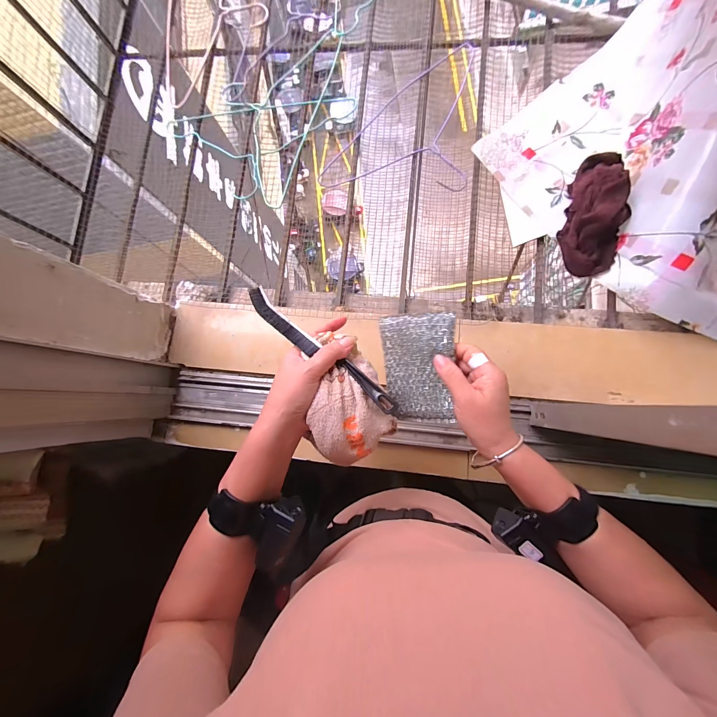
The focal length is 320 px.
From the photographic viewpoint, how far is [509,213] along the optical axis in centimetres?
52.4

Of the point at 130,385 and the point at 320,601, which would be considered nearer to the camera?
the point at 320,601

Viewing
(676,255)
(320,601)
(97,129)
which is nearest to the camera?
(320,601)

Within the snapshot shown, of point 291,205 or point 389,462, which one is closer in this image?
point 389,462

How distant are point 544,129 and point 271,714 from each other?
0.761 metres

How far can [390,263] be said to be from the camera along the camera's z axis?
0.558m

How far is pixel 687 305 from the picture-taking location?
1.429 ft

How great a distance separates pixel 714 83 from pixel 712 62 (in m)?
0.029

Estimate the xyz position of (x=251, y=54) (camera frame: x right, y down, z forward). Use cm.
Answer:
(-21.4, -60.8, 63.3)

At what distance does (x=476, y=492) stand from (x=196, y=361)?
0.640m

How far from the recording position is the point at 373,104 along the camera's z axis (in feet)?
1.970

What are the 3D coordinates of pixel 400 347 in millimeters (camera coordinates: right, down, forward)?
(50, -13, 379)

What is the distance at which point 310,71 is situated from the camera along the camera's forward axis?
2.030ft

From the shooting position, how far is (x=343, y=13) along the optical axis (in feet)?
2.042

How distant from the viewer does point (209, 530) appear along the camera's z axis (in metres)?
0.301

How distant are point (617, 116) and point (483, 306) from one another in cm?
36.7

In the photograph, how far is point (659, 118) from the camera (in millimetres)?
451

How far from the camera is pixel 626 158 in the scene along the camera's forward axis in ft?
1.633

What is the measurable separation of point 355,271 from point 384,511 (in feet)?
1.260

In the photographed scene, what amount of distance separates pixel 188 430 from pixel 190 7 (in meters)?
0.864

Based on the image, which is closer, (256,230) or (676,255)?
(676,255)

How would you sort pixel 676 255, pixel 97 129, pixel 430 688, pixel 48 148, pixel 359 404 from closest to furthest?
pixel 430 688 → pixel 359 404 → pixel 676 255 → pixel 48 148 → pixel 97 129

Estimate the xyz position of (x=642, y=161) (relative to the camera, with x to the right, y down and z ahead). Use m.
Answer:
(0.424, -0.294, 0.472)
